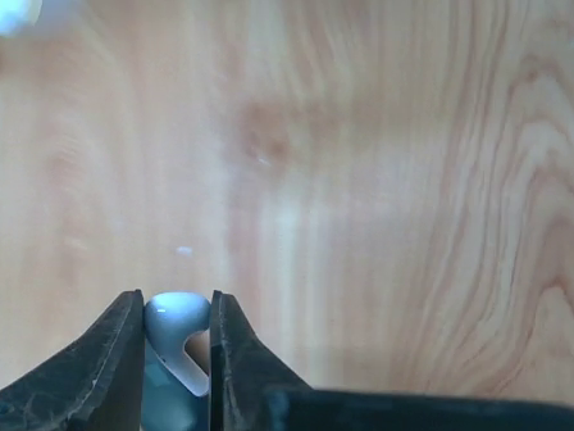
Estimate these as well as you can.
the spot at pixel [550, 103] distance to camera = 8 in
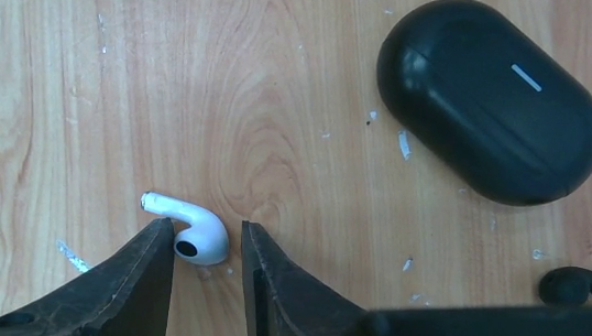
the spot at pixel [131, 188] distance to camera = 6 in
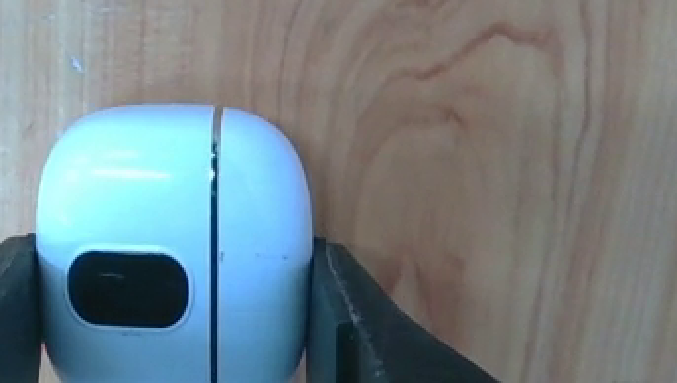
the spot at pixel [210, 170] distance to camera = 5 in
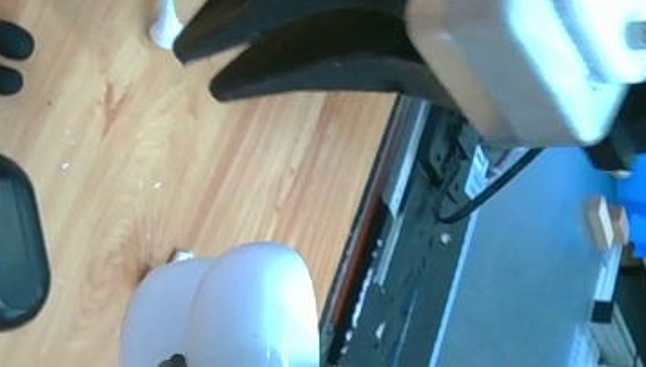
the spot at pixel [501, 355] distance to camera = 29 in
